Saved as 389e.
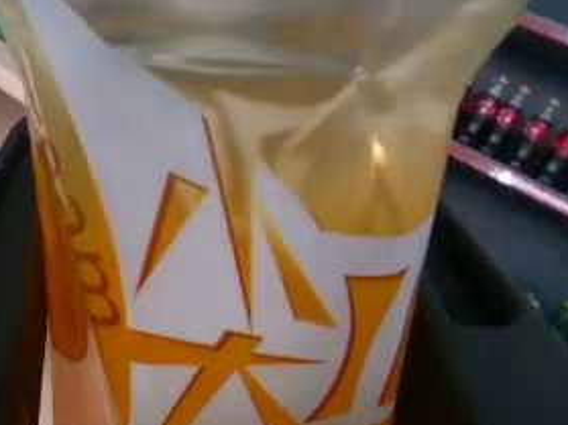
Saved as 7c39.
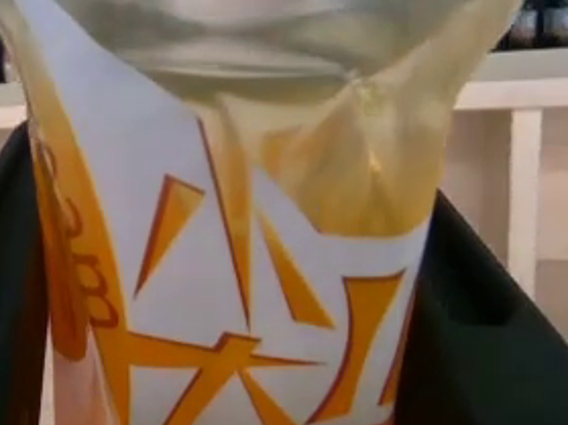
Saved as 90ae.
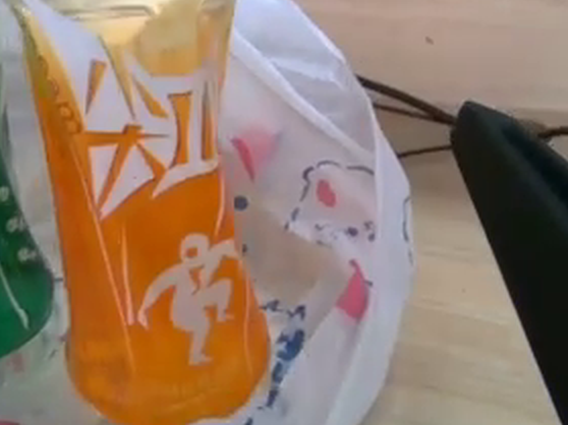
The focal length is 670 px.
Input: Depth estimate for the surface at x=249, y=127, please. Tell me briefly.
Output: About 29.6 cm from the camera.
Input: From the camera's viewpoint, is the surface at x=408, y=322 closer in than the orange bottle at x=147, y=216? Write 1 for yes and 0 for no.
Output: 0
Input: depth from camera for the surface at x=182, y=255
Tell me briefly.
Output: I'd estimate 18.3 cm.
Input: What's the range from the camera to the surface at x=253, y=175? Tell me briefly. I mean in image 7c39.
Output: 7.7 cm or so.
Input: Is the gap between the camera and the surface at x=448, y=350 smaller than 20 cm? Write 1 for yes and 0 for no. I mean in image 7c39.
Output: 1
